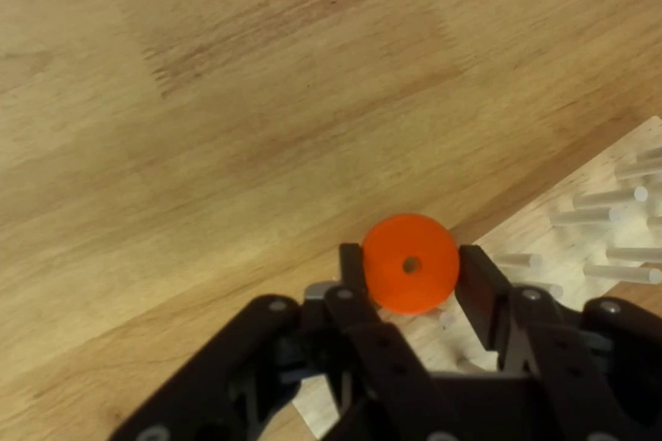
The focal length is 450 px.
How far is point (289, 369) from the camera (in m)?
0.117
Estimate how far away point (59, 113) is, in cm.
18.6
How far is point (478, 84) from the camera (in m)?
0.215
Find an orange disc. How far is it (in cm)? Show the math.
Pixel: (411, 288)
Opposite edges: (400, 314), (417, 214)
Apparent span = sqrt((417 - 400)^2 + (314 - 214)^2) = 101 px
Actual span ≈ 3.7 cm
Distance from the camera = focal length * actual span / apparent span = 450 * 3.7 / 101 = 16.5 cm
